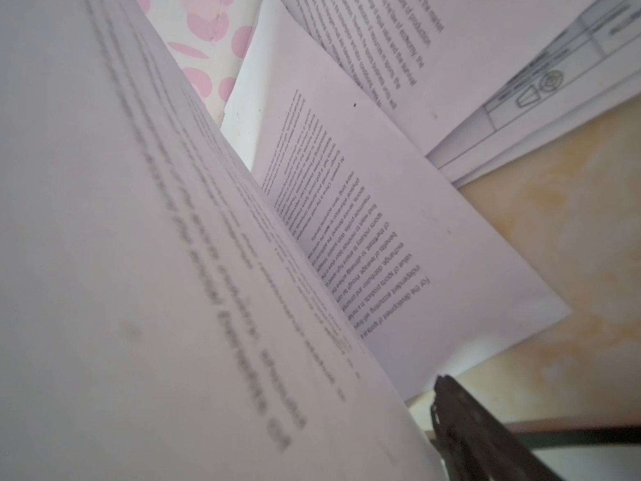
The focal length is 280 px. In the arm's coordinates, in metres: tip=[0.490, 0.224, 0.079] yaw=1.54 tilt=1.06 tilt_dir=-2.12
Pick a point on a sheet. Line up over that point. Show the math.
Sheet: at (439, 295)
Where the gripper would land: (422, 348)
Gap right in the image ~ 0.008 m
Gap up in the image ~ 0.025 m
Image right, in the arm's axes = (cos(yaw), sin(yaw)) = (cos(1.54), sin(1.54)) = (0.031, 1.000)
Image up, in the arm's axes = (-sin(yaw), cos(yaw)) = (-1.000, 0.031)
Move = gap right * image right + gap up * image up = 0.008 * (0.031, 1.000) + 0.025 * (-1.000, 0.031) = (-0.025, 0.009) m
New position = tip + move = (0.490, 0.224) + (-0.025, 0.009) = (0.465, 0.233) m
Length of the move = sqrt((-0.025)**2 + 0.009**2) = 0.027 m
Lined up to begin with (within 0.02 m)? 0.027 >= 0.02, so no
